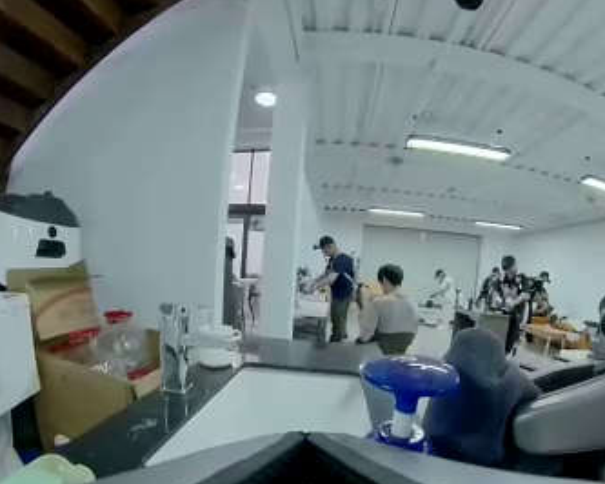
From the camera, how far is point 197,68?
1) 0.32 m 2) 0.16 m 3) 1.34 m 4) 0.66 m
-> 3) 1.34 m
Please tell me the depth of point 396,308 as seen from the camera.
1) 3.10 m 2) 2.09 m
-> 2) 2.09 m
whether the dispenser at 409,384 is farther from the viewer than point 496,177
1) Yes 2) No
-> 2) No
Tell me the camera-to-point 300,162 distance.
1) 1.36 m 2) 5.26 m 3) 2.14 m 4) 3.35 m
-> 3) 2.14 m
